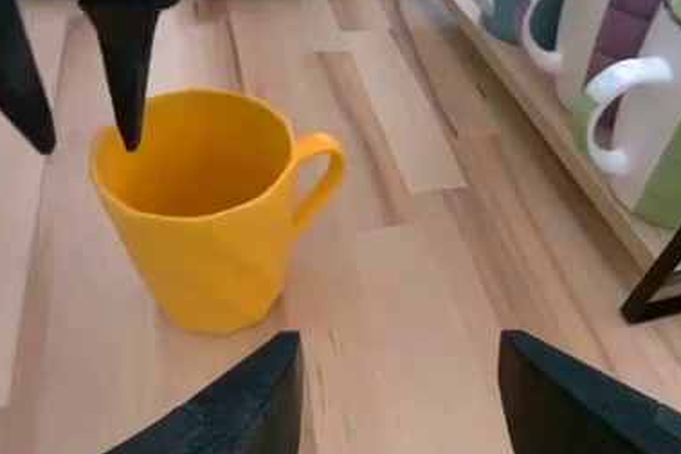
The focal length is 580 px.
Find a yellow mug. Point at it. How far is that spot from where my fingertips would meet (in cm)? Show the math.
Where the fingertips would meet: at (410, 349), depth ≈ 10.9 cm
Yellow mug: at (199, 193), depth ≈ 30.0 cm
Ahead = object depth − fingertip depth = 30.0 − 10.9 = 19.1 cm
Right of the fingertips ≈ -9.0 cm
Down from the fingertips ≈ -4.8 cm
Distance = √(ahead² + right² + down²) = √(19.1² + (-9.0)² + (-4.8)²) = 21.7 cm
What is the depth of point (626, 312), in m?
0.327
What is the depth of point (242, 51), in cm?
48.5
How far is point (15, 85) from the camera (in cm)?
21.6
